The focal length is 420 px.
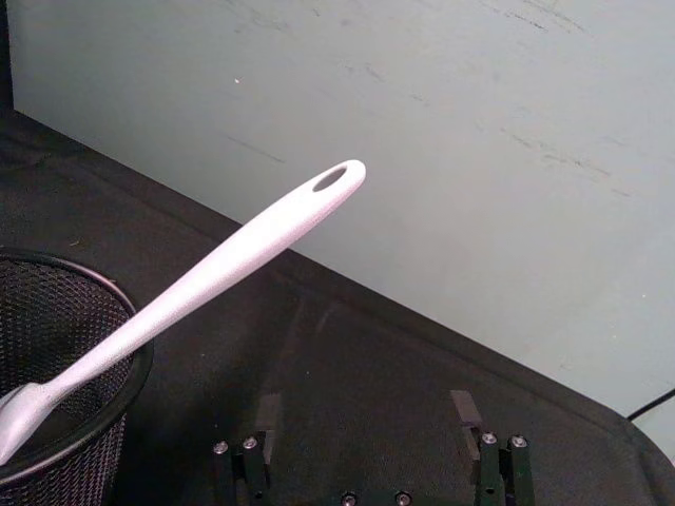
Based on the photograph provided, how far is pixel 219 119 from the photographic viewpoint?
2.256ft

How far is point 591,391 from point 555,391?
0.481m

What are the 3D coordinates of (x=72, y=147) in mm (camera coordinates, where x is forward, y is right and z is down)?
(388, -250, -101)

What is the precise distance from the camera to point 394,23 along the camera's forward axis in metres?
0.559

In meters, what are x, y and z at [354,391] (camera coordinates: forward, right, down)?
(0.294, 0.013, 0.098)

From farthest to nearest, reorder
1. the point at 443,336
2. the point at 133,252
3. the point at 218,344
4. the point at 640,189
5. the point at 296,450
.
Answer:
1. the point at 640,189
2. the point at 443,336
3. the point at 133,252
4. the point at 218,344
5. the point at 296,450

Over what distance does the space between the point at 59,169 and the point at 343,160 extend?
0.405 metres

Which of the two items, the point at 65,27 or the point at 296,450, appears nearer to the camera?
the point at 296,450

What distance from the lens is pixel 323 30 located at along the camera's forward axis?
585mm

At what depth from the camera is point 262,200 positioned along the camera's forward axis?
73.7cm

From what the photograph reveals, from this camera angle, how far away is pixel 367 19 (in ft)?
1.855

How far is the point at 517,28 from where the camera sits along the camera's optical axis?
52.7cm

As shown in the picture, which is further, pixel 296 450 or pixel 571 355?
pixel 571 355

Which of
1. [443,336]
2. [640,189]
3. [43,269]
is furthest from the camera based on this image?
[640,189]

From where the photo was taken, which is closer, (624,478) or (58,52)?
(624,478)

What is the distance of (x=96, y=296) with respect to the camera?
16.1cm

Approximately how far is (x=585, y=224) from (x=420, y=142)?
0.899 ft

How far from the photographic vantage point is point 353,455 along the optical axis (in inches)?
10.19

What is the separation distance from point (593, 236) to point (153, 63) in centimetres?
74.4

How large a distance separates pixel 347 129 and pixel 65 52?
0.510 meters

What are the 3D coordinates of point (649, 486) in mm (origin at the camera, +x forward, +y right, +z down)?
(336, 254, 190)

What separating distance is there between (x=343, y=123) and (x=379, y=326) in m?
0.388

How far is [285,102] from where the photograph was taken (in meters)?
0.647
